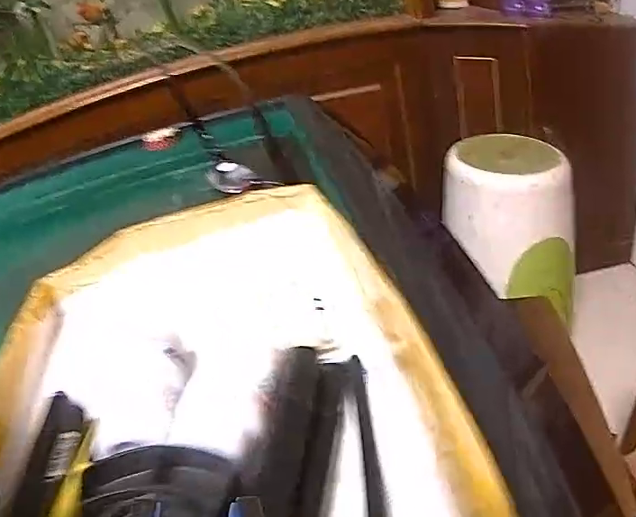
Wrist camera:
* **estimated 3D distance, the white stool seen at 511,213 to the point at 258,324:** 91.5 cm
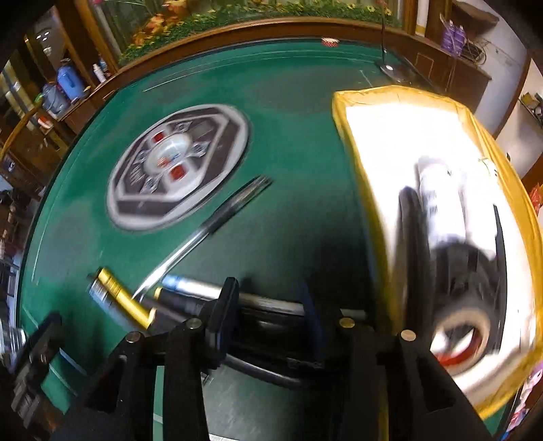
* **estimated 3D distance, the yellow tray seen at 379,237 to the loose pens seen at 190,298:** 12.5 cm
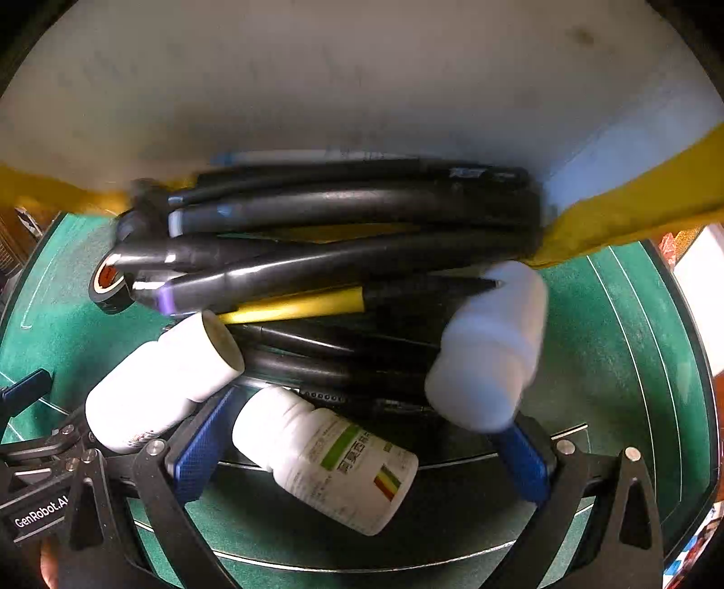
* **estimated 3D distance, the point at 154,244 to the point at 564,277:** 22.6 cm
